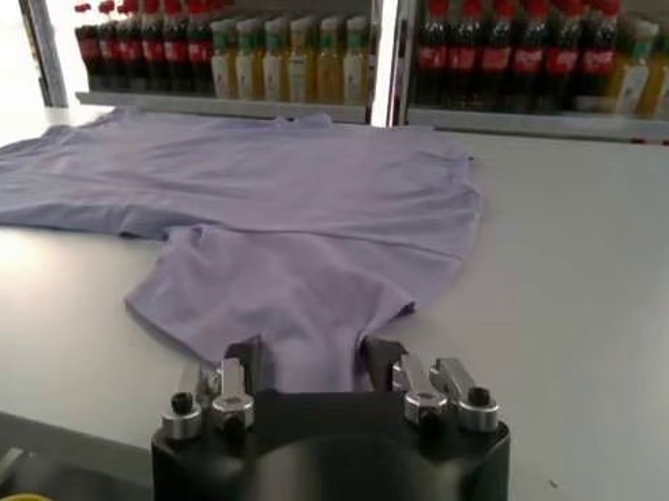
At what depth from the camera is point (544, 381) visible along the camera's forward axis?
208mm

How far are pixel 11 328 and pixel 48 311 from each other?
0.019 m

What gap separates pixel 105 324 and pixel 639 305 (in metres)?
0.292

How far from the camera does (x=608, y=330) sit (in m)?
0.241

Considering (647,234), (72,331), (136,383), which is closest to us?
(136,383)

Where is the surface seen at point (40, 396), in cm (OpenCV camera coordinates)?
(-13.0, 6.5, 19.0)

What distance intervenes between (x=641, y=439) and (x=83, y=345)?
0.251m

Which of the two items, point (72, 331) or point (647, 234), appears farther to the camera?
point (647, 234)

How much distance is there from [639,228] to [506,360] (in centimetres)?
18.9

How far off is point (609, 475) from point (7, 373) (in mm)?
257

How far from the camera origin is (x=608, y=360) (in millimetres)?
222

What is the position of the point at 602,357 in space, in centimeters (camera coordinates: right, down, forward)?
(12.8, 5.1, 22.4)

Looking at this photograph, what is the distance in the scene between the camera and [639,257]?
0.300m

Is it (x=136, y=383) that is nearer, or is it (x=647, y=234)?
(x=136, y=383)

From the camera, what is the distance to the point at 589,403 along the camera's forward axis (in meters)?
0.199

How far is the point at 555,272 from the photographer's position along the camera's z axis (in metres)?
0.285

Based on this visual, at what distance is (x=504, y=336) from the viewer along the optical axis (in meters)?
0.233

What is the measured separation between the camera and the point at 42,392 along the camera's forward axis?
19.1cm

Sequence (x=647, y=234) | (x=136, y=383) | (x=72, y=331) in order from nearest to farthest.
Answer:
(x=136, y=383)
(x=72, y=331)
(x=647, y=234)

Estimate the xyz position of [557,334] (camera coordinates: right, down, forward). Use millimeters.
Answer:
(114, 43, 237)

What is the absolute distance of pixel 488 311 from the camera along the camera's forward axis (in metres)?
0.250

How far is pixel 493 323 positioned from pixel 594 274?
89 millimetres
